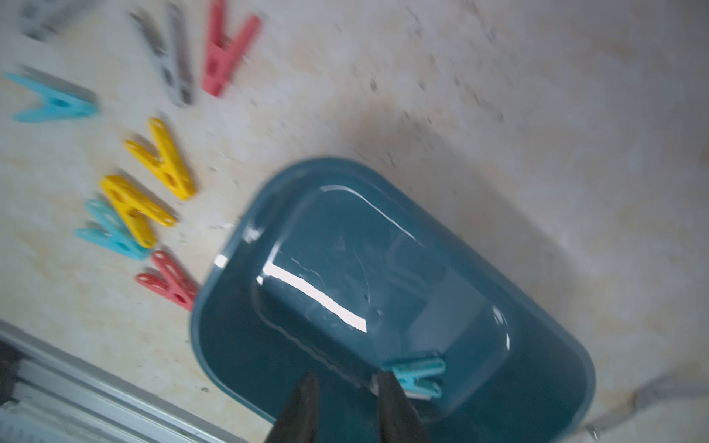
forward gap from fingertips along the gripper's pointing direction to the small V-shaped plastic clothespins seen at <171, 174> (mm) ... 122
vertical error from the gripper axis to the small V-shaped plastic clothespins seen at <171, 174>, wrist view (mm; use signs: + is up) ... 41
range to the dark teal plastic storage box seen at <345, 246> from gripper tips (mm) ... 115
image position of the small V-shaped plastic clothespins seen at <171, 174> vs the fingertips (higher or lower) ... higher
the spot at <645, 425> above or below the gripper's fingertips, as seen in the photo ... below
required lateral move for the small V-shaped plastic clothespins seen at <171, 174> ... left
